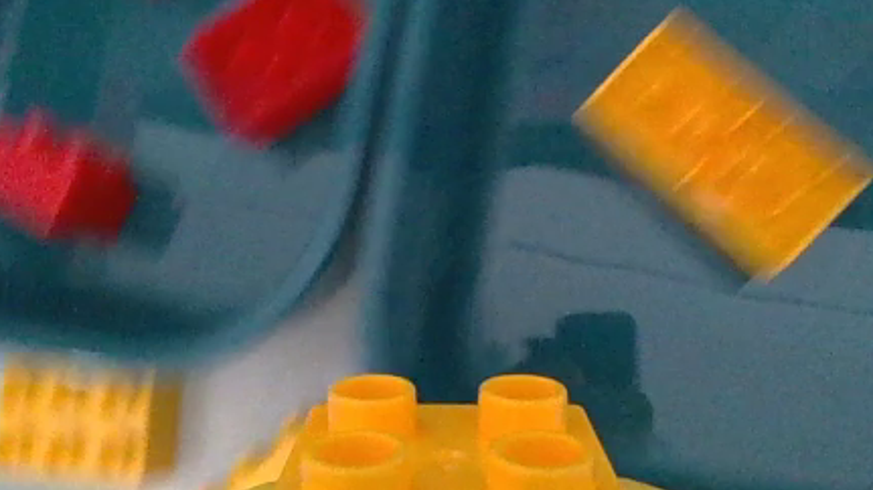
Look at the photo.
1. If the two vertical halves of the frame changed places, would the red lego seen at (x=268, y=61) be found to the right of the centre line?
Yes.
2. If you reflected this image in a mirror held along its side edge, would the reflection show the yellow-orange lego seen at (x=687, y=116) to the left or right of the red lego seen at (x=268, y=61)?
Left.
